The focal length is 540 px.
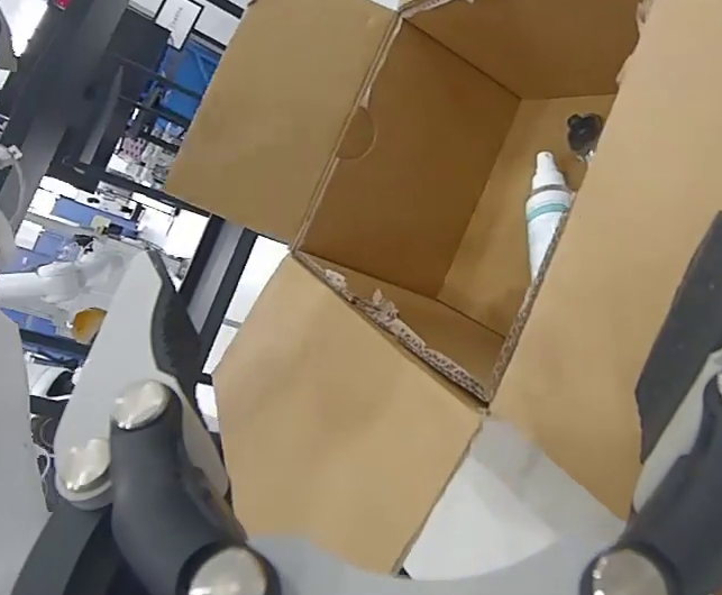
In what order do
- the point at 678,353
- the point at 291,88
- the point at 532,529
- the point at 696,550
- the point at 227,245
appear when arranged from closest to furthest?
the point at 696,550, the point at 678,353, the point at 532,529, the point at 291,88, the point at 227,245

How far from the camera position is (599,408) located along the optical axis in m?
0.164

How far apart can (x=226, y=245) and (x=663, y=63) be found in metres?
0.902

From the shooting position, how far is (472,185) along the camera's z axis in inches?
20.29

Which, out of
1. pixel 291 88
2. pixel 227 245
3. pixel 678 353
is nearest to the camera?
pixel 678 353

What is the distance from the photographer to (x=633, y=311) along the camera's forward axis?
0.524ft

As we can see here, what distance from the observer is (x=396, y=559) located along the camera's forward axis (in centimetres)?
21.6

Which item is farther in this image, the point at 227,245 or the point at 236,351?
the point at 227,245

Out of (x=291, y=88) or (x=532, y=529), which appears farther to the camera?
(x=291, y=88)

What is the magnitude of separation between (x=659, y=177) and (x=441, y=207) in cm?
35.6

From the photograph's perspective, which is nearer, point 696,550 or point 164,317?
point 696,550

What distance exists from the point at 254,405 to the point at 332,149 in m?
0.215

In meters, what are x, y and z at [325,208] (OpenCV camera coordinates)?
(-0.031, -0.072, 0.478)

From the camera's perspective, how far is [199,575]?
6.5 cm

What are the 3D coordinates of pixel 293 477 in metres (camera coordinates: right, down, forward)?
(-0.031, 0.089, 0.298)

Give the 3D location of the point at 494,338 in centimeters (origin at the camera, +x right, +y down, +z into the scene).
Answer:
(10.2, 3.6, 42.1)

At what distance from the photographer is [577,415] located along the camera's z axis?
17.1 centimetres

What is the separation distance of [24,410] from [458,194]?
1.273 feet

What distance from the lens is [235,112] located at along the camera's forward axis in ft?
1.523

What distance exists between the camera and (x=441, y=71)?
0.468 meters

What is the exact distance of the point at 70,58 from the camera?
80.6cm

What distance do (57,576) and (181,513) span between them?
1.9 centimetres

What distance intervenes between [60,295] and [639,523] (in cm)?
175.5
